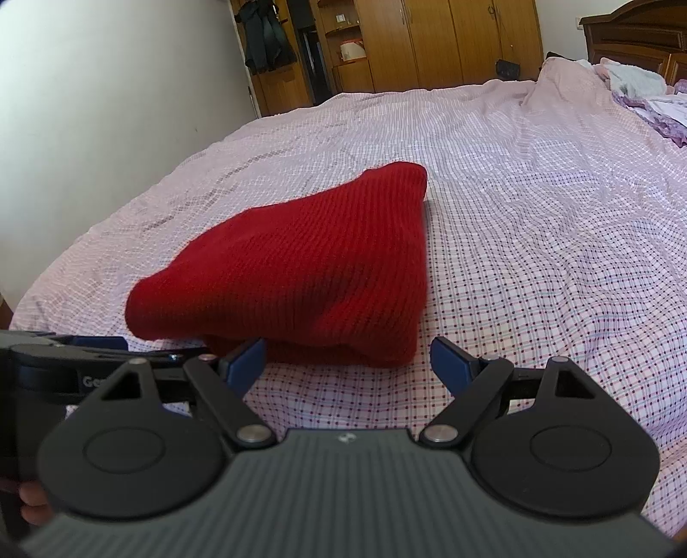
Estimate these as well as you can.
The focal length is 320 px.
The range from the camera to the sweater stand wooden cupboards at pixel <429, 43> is 215.2 centimeters.
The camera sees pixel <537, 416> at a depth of 5.7 centimeters.
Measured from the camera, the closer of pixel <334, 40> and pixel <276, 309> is pixel <276, 309>.
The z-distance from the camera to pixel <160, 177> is 214.9 centimeters.
